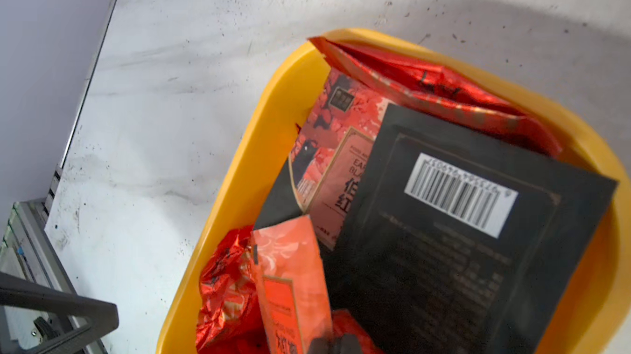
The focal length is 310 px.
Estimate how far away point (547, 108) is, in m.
0.102
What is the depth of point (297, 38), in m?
0.242
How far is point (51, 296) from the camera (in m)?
0.180
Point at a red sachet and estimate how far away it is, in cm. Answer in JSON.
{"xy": [421, 85], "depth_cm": 12.2}
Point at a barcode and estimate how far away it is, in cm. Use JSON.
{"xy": [477, 201], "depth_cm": 11.0}
